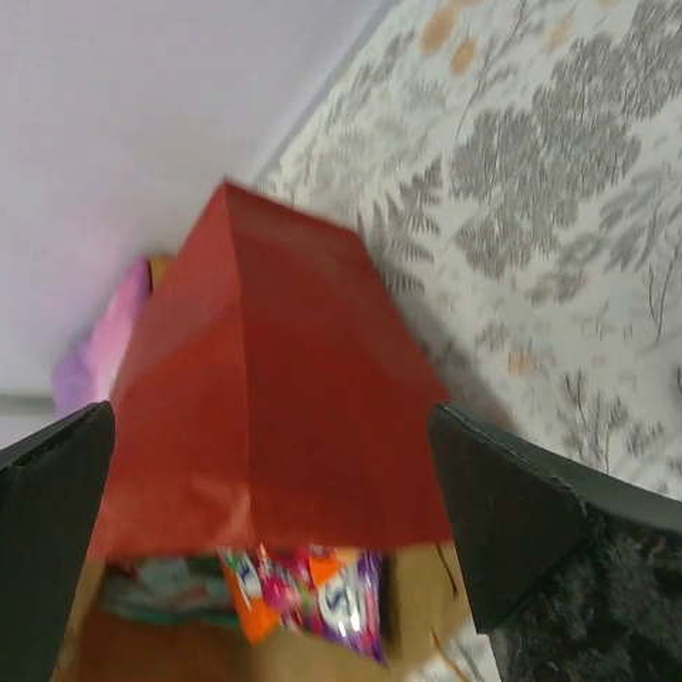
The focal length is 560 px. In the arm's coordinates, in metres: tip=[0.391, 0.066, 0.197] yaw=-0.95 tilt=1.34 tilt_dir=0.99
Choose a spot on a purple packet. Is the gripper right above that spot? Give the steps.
Purple packet: at (340, 611)
Going straight down, the gripper lands at: (624, 448)
Offset right in the image ~ -0.174 m
Offset up in the image ~ -0.091 m
Image right, in the arm's axes = (cos(yaw), sin(yaw)) = (cos(-0.95), sin(-0.95)) = (0.582, -0.813)
Image up, in the arm's axes = (-sin(yaw), cos(yaw)) = (0.813, 0.582)
Move = offset right * image right + offset up * image up = -0.174 * (0.582, -0.813) + (-0.091) * (0.813, 0.582) = (-0.175, 0.088) m
Target = tip + move = (0.391, 0.066) + (-0.175, 0.088) = (0.216, 0.154) m
Distance to move = sqrt((-0.175)**2 + 0.088**2) = 0.196 m
Lined up (within 0.02 m)? 0.196 >= 0.02, so no
